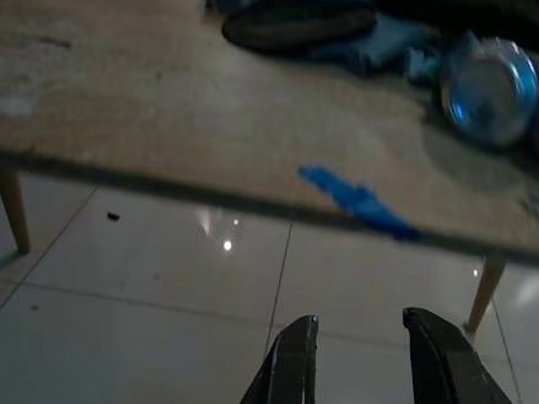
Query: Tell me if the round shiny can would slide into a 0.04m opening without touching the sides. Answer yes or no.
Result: no
